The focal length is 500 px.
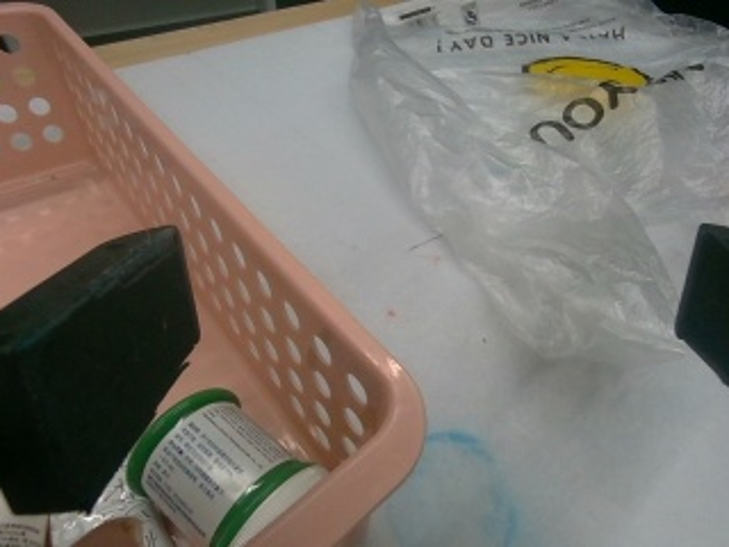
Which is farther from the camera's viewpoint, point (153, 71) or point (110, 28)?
point (110, 28)

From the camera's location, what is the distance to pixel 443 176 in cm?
30.7

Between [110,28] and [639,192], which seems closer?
[639,192]

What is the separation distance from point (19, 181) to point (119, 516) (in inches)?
8.34

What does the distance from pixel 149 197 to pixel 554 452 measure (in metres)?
0.201

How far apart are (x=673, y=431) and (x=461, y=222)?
147 millimetres

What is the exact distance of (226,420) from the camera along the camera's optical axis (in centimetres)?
15.5

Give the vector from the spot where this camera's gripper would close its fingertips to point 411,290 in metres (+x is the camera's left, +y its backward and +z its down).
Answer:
(-0.008, -0.135, 0.013)

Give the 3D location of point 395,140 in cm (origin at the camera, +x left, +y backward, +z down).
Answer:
(-2.1, -33.0, -8.9)

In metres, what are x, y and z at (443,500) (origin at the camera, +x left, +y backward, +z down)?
(-0.028, -0.172, 0.080)

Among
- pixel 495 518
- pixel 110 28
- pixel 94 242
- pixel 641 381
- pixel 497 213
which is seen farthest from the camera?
pixel 110 28

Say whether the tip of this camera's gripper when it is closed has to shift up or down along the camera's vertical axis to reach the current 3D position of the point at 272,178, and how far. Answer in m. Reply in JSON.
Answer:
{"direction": "up", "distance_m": 0.052}

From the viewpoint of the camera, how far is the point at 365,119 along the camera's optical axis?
345 millimetres

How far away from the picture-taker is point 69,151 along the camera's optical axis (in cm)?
29.4

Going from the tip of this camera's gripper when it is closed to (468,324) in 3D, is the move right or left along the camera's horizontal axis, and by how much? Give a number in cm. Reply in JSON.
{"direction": "right", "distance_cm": 3.3}

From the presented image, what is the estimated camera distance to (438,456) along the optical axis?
0.602ft

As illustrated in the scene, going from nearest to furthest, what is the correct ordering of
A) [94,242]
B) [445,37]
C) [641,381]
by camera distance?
[641,381] → [94,242] → [445,37]

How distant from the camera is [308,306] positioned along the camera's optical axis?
0.130 m

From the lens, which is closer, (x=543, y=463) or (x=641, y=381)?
(x=543, y=463)

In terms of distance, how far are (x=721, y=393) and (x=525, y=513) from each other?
109mm

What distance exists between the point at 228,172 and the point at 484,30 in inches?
10.55

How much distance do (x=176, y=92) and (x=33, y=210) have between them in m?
0.145

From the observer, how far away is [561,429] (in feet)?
0.625

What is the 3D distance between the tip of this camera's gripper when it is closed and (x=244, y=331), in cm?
10.6

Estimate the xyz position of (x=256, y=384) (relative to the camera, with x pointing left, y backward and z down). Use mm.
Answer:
(42, -202, 44)

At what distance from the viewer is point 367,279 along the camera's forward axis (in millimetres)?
247

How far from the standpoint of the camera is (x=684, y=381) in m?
0.205
